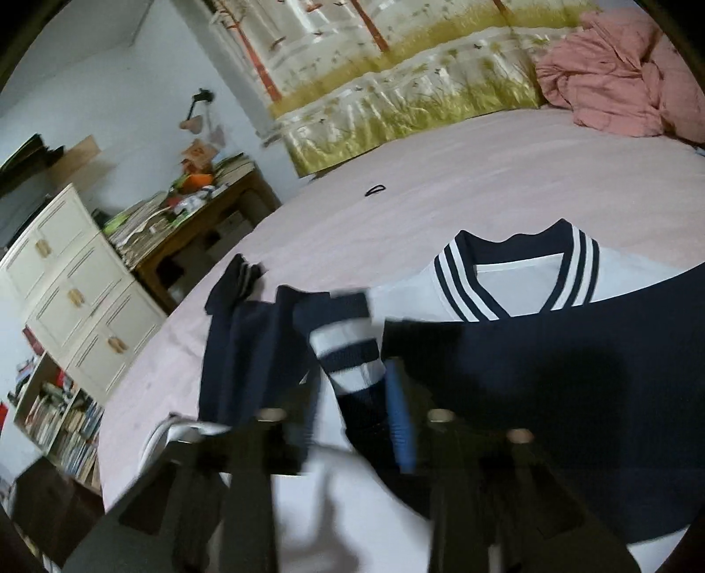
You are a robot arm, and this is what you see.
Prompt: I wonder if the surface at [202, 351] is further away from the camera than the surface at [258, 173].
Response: no

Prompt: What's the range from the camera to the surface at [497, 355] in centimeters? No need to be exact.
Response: 19 centimetres

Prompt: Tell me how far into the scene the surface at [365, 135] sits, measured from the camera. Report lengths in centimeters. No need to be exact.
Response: 103 centimetres

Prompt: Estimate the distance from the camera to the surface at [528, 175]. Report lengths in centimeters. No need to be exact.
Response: 36 centimetres

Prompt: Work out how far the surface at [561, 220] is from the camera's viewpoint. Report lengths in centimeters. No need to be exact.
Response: 22 centimetres

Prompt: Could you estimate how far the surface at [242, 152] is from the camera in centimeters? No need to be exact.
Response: 146 centimetres

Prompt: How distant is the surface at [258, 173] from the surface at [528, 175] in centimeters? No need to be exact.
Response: 157 centimetres

